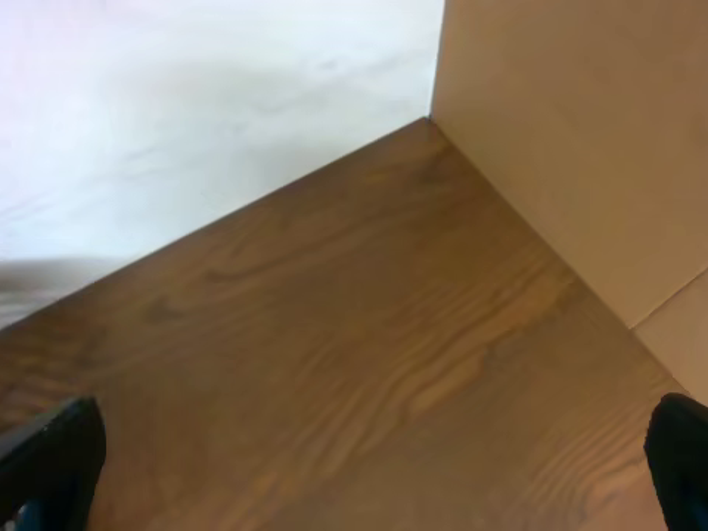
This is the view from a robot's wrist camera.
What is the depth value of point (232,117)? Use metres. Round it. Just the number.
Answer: 0.54
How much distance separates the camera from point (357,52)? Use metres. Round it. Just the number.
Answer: 0.56
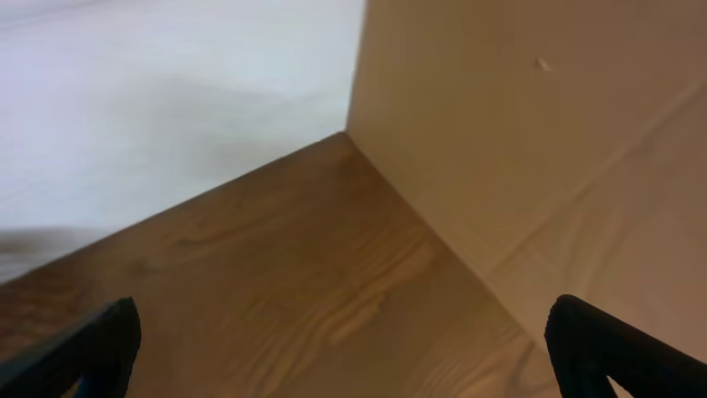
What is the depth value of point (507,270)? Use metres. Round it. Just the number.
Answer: 0.57
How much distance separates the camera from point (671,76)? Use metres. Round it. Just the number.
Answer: 0.31
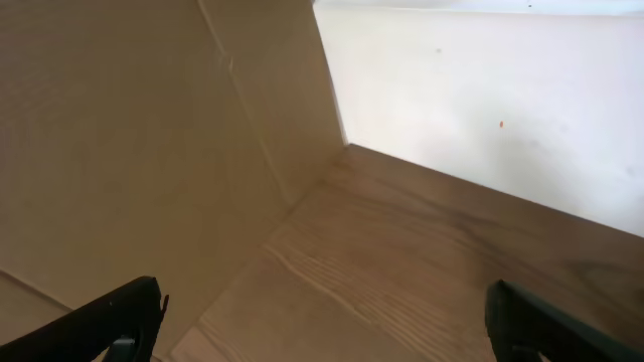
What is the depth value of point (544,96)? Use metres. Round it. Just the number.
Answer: 0.47
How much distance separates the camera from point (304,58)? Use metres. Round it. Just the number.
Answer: 0.65
